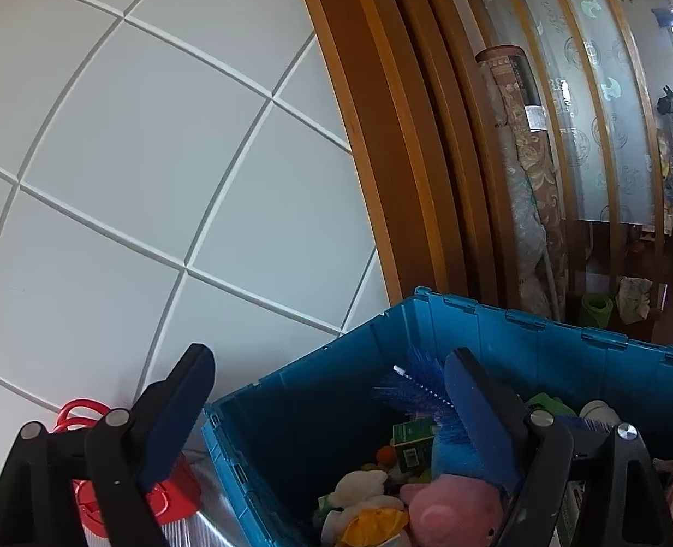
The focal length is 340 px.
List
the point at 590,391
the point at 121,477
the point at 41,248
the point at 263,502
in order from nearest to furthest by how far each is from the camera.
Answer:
the point at 121,477, the point at 263,502, the point at 590,391, the point at 41,248

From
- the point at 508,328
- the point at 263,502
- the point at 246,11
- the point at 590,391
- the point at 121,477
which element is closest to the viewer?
the point at 121,477

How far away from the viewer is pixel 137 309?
59.2 cm

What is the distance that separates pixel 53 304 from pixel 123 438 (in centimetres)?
66.6

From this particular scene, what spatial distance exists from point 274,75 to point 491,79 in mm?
757

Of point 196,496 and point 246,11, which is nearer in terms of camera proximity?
point 196,496

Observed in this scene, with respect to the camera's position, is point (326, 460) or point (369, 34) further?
point (369, 34)

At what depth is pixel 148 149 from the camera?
22.03 inches

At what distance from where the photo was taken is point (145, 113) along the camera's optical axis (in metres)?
0.541

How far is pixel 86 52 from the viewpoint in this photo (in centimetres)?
43.6

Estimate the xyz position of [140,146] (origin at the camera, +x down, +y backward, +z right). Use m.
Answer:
(-0.250, -0.549, -0.389)

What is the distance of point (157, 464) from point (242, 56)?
787 millimetres

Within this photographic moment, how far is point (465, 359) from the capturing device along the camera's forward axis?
0.344ft

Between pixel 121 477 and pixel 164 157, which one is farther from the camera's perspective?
pixel 164 157

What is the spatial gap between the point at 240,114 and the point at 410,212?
449 millimetres

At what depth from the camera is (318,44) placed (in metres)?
0.706

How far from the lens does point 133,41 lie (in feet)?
1.598

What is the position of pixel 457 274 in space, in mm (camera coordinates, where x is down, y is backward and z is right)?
(5, -839, 317)

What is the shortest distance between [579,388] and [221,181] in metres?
0.720

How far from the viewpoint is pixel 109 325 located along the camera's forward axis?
1.847 feet

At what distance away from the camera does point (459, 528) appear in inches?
8.42

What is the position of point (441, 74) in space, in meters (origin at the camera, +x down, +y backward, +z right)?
(-0.511, -0.727, 0.276)

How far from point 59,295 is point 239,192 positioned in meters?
0.446
